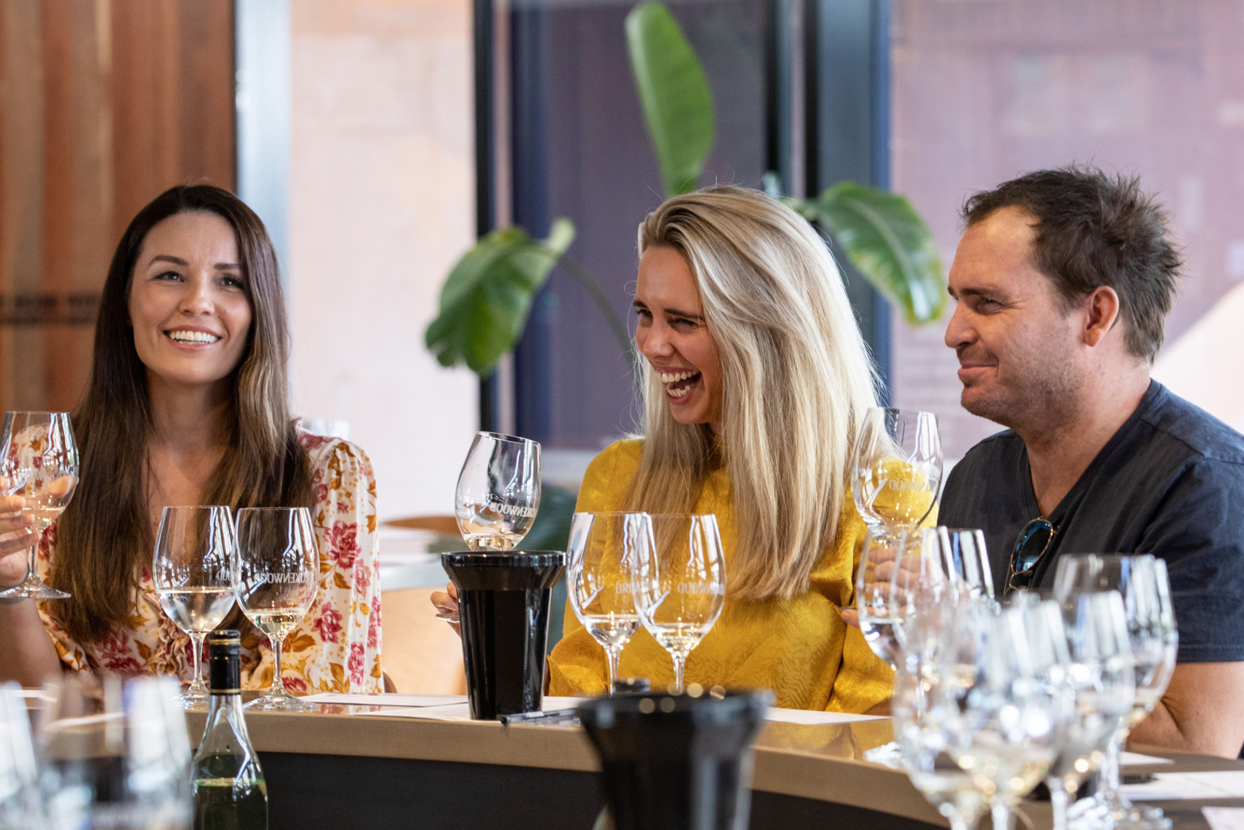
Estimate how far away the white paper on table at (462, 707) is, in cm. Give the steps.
Opposite edges: (366, 714), (575, 707)
Actual span ~ 21.4 cm
Span in the image = sqrt((575 - 366)**2 + (714 - 707)**2) = 209 px
Focal length ~ 3150 px
Distance from the camera = focal length * actual span / span in the image = 3150 * 21.4 / 209 = 322.5 cm
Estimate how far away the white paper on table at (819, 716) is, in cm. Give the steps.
Opposite edges: (768, 709), (888, 718)
Actual span ~ 12.3 cm
Span in the image = sqrt((888 - 768)**2 + (718 - 709)**2) = 120 px
Distance from the camera = focal length * actual span / span in the image = 3150 * 12.3 / 120 = 322.9 cm
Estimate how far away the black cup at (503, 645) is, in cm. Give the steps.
Opposite edges: (497, 550), (497, 718)
Actual span ~ 16.7 cm
Span in the image = 718 - 550 = 168 px
Distance from the camera = focal length * actual span / span in the image = 3150 * 16.7 / 168 = 313.1 cm
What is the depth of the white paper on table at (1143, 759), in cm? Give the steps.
Opposite edges: (1119, 758), (1174, 762)
Actual span ~ 5.2 cm
Span in the image = sqrt((1174 - 1119)**2 + (762 - 758)**2) = 55 px
Distance from the camera = focal length * actual span / span in the image = 3150 * 5.2 / 55 = 297.8 cm
